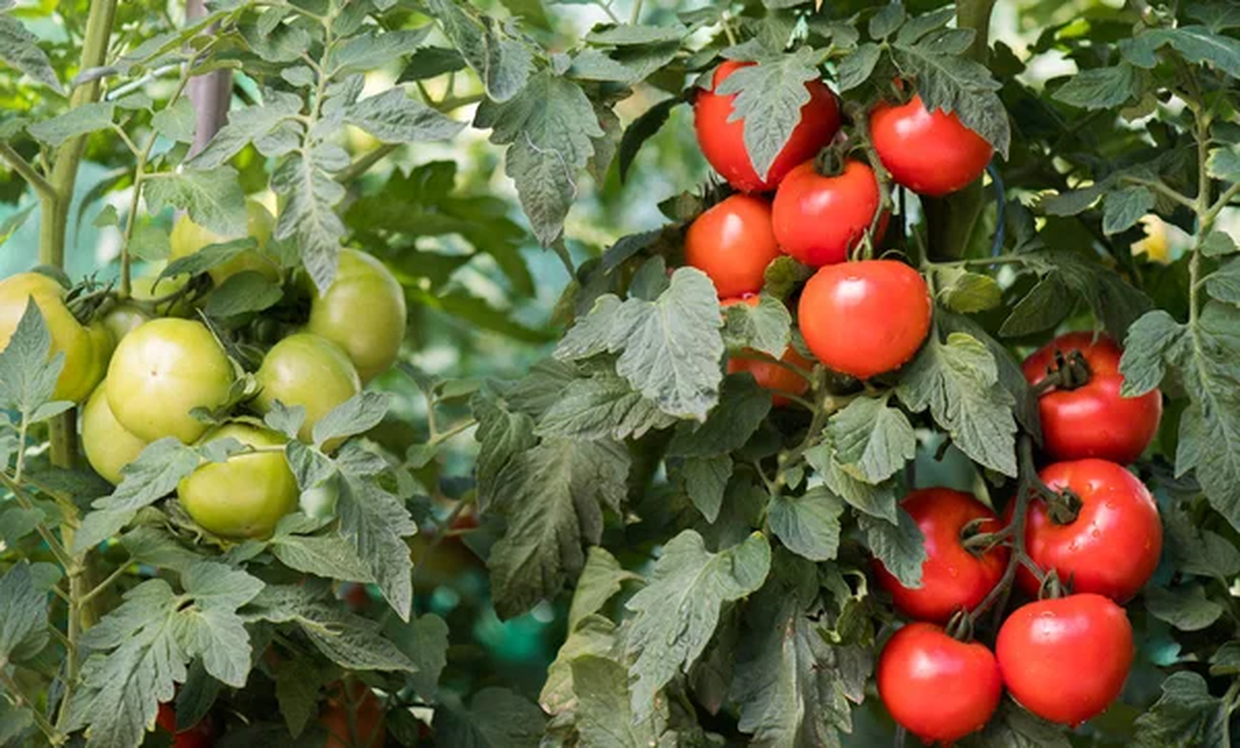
The red tomato at (x=1096, y=532) is at a depth of forty inches.
From the viewpoint of this photo, the green tomato at (x=362, y=313) is forty-five inches away.
The green leaf at (x=687, y=608) has a depth from the camera of thirty-nine inches.
Taking depth into account, the ripening tomato at (x=1092, y=403) and the red tomato at (x=1096, y=532) are three inches apart.
The z-distance from the camera to the spot at pixel (x=1110, y=501) is forty inches.
Measured in 3D, the distance from the cluster of red tomatoes at (x=825, y=224) to the green leaf at (x=687, y=608) is seven inches.
The ripening tomato at (x=1092, y=403) has a depth from the camera of forty-one inches.
The camera is separated from the cluster of red tomatoes at (x=825, y=224) by forty inches.
